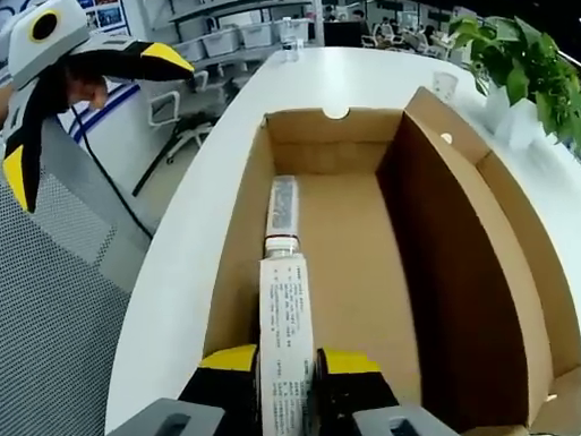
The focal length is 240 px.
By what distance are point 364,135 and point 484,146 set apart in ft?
0.60

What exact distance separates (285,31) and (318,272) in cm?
99.3

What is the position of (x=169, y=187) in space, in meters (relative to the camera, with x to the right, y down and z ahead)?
(-0.900, -0.241, 1.620)

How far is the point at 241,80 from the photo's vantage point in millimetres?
2047

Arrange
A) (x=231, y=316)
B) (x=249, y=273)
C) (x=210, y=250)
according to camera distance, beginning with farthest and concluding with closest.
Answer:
(x=210, y=250)
(x=249, y=273)
(x=231, y=316)

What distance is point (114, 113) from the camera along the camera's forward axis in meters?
1.29

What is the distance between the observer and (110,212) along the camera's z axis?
0.22 meters

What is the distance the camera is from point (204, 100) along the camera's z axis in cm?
175.4

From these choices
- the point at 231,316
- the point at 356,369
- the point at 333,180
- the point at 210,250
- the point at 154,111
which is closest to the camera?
the point at 356,369

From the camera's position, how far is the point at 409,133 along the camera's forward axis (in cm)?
21.3

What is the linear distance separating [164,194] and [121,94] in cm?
89.5

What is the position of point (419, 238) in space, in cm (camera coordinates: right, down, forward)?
(11.9, 1.7, 19.8)

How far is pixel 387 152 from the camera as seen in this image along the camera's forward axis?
262mm

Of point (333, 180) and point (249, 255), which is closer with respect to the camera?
point (249, 255)

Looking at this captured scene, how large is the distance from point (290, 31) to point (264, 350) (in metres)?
1.07

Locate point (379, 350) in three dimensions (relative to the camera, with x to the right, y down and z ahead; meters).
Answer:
(0.067, 0.097, 0.150)

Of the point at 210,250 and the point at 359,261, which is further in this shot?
the point at 210,250

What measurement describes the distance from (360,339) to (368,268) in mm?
63

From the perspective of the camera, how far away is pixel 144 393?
134 mm

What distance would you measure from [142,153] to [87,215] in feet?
6.08

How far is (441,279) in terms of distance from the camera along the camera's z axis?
0.16 m

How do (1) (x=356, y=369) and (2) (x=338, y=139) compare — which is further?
(2) (x=338, y=139)

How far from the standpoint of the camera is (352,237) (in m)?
0.22
